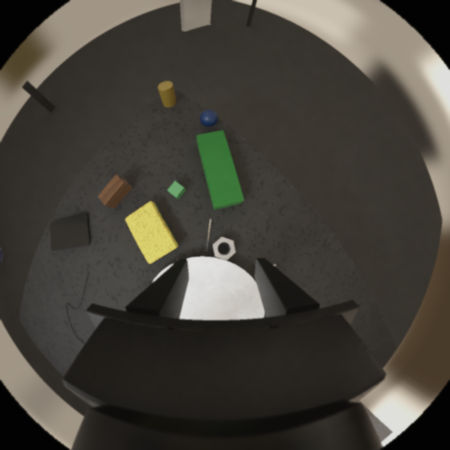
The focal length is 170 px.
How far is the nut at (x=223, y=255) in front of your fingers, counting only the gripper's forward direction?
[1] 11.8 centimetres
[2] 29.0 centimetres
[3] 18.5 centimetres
3
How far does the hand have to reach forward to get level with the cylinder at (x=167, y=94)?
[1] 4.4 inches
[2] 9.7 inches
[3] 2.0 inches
2
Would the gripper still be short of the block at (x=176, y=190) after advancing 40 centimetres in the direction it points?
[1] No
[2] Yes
1
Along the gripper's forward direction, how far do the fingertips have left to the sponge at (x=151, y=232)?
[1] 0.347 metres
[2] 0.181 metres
2
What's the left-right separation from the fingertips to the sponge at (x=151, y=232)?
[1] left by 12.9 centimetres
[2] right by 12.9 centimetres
1
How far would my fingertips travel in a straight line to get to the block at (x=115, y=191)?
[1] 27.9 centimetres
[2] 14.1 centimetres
1
